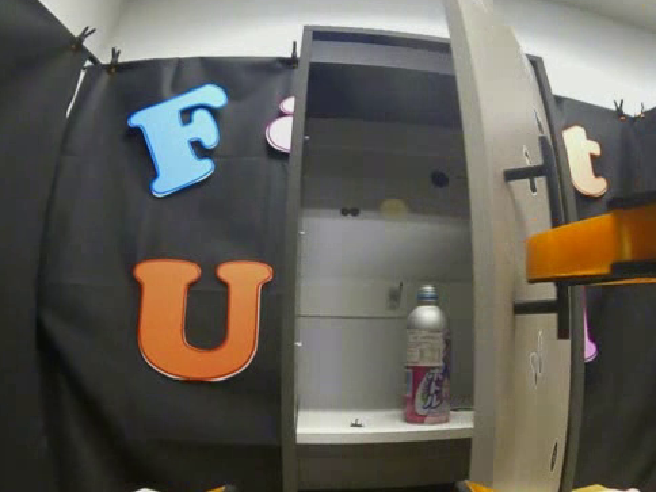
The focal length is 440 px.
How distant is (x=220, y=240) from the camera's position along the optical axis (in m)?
0.931

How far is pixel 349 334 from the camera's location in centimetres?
70.8

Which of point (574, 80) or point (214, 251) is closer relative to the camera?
point (214, 251)

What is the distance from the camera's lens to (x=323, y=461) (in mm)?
644

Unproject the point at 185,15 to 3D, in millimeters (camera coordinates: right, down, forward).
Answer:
(-496, -911, 1237)

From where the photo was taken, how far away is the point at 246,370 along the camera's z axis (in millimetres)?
832

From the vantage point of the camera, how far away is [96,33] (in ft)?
3.667

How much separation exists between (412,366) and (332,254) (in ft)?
1.009

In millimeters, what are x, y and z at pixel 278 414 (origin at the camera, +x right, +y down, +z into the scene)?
(-104, 378, 803)

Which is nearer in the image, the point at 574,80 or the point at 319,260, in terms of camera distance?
the point at 319,260

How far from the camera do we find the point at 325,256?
0.741 meters

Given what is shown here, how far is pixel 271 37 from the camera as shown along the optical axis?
1.214 metres

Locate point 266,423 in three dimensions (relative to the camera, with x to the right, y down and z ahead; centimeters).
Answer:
(-13.0, 40.0, 79.6)

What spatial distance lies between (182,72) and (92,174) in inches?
16.15

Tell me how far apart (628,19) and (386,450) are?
199.9 cm

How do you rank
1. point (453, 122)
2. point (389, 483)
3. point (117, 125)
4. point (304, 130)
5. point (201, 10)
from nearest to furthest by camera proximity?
point (304, 130), point (389, 483), point (453, 122), point (117, 125), point (201, 10)

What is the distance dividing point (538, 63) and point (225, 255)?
28.80 inches

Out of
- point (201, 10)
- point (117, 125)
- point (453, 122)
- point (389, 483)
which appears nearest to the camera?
point (389, 483)

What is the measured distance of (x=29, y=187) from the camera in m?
0.811

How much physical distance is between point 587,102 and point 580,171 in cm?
40.9

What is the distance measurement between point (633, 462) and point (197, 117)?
159.5 centimetres

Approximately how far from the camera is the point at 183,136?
1014 millimetres
